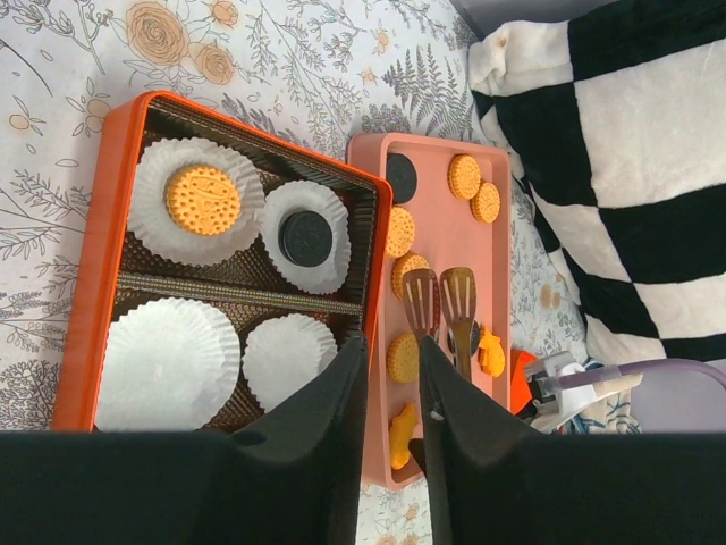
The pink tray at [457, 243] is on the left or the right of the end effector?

right

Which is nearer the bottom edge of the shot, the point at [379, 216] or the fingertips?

the fingertips

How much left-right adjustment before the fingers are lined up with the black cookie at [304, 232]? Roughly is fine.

left 76mm

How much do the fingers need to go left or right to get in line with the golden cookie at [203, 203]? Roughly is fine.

left 132mm

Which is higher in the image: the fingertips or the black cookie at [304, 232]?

the black cookie at [304, 232]

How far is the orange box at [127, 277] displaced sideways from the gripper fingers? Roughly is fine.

left 149mm

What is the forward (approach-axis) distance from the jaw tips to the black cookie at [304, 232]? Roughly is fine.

about 198mm

